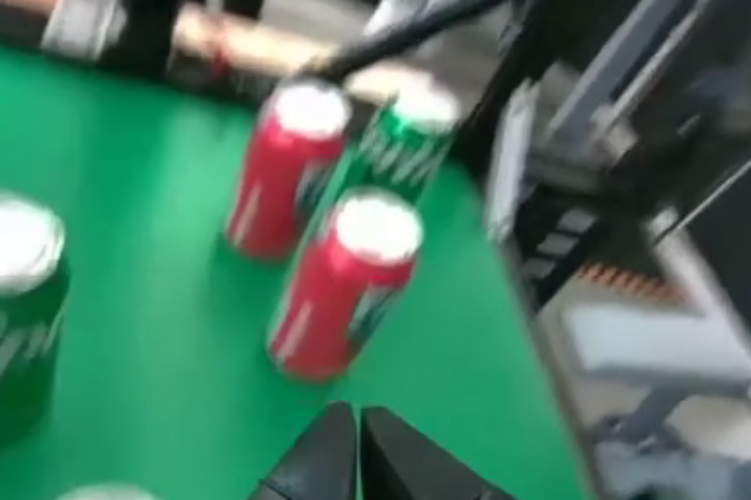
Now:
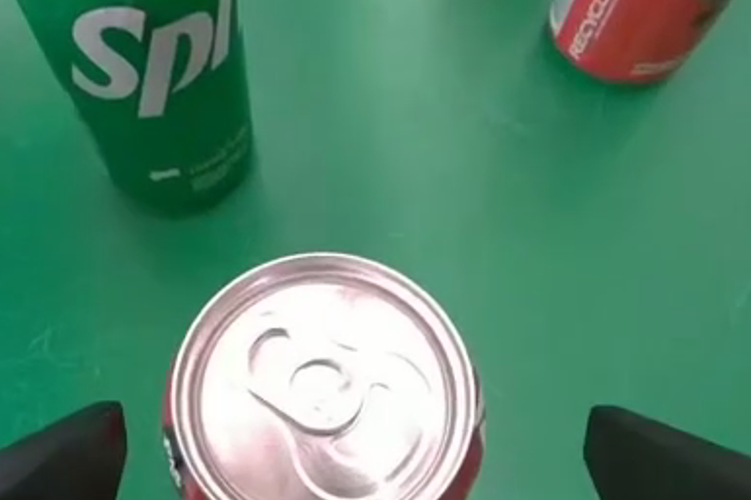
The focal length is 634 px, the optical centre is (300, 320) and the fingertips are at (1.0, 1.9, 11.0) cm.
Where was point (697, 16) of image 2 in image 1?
[351, 344]
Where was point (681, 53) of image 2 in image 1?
[345, 362]
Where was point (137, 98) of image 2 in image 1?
out of view
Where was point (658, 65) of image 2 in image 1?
[332, 367]
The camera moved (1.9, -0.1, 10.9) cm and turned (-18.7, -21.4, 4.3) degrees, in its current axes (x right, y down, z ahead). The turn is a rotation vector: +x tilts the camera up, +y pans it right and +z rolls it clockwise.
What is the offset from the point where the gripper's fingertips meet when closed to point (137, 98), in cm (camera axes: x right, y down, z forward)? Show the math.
In image 1: out of view, so can't triangulate
Depth ≈ 19.5 cm
Right of the camera = (x - centre x) × depth / focal length = (137 - 300) × 19.5 / 634 = -5.0 cm
Down from the camera = (y - centre y) × depth / focal length = (98 - 320) × 19.5 / 634 = -6.8 cm
From the fingertips = (right, down, depth) - fingertips = (-5.0, -6.8, 19.5) - (1.0, 1.9, 11.0) = (-6.0, -8.7, 8.5) cm
Between the fingers? no
